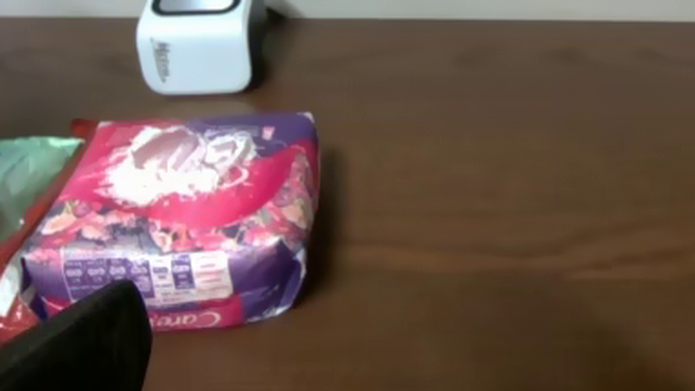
Operator: To blur out the part of the candy bag @ (182, 222) for privacy, which half of the image should I blur, right or left?
[a] left
[b] right
Robot: a
Operator: Would turning the camera to the left make the scanner drift toward the edge of the frame?
[a] no
[b] yes
Robot: a
Operator: With the camera held level facing north, which way from centre lies the scanner, west or east?
[a] west
[b] east
Robot: a
